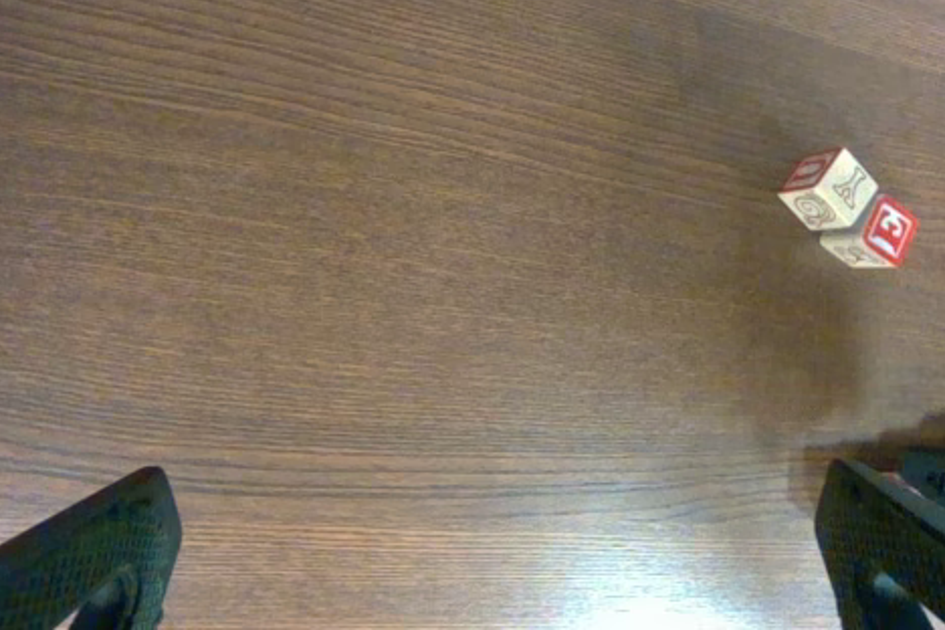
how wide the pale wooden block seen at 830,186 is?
1.6 inches
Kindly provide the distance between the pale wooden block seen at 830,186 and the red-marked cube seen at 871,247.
1.6 inches
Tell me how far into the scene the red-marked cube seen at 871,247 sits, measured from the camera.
13.6 inches
